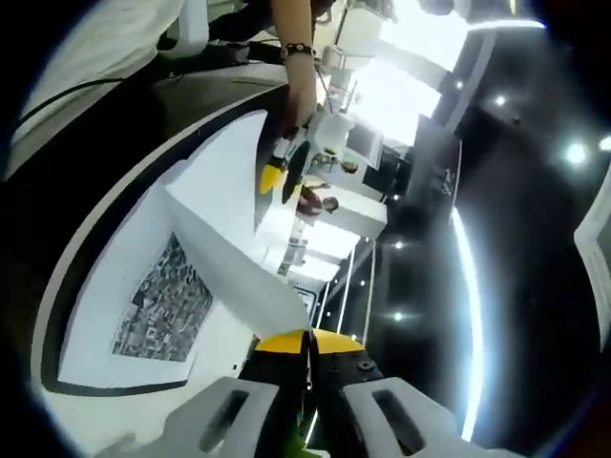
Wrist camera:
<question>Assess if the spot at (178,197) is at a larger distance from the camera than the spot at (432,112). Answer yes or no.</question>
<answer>no</answer>
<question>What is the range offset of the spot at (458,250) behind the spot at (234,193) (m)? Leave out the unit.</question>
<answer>1.99</answer>
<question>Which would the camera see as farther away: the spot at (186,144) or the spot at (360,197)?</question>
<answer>spot at (360,197)</answer>
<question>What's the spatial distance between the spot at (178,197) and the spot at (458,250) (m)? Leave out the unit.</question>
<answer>3.08</answer>
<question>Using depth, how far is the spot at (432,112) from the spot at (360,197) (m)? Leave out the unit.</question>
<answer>2.87</answer>
